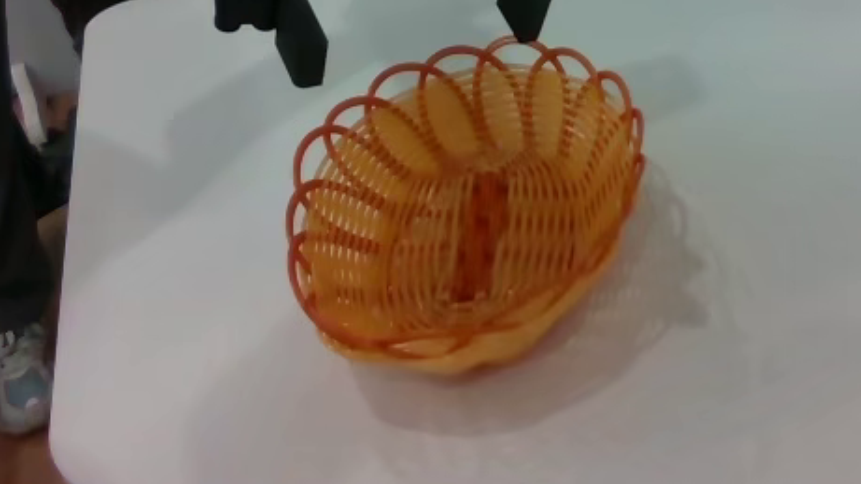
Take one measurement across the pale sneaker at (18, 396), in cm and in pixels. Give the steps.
True size ~ 13.8 cm
Edge pixels: (6, 330), (26, 433)
Size in the image = sqrt((26 - 6)**2 + (433 - 330)**2) = 105 px
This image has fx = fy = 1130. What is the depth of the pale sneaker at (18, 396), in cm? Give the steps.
Depth = focal length * true size / size in the image = 1130 * 13.8 / 105 = 148.5 cm
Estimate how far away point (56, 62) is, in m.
2.12
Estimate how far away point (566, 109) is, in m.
0.46
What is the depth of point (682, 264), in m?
0.46
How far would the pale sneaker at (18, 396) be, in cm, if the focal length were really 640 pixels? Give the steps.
Depth = focal length * true size / size in the image = 640 * 13.8 / 105 = 84.1 cm
